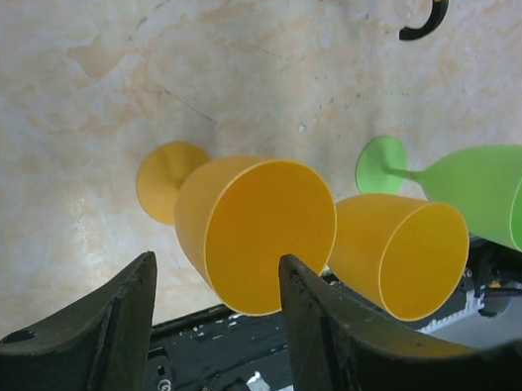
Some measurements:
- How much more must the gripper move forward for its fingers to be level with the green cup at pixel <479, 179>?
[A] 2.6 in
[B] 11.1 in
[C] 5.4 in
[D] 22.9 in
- C
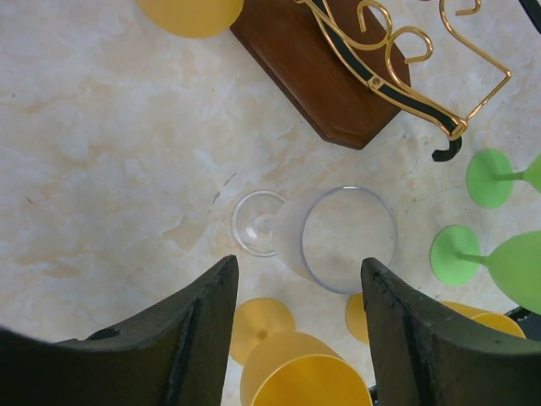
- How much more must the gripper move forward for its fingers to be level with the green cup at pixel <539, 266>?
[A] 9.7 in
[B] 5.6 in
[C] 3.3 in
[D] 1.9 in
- C
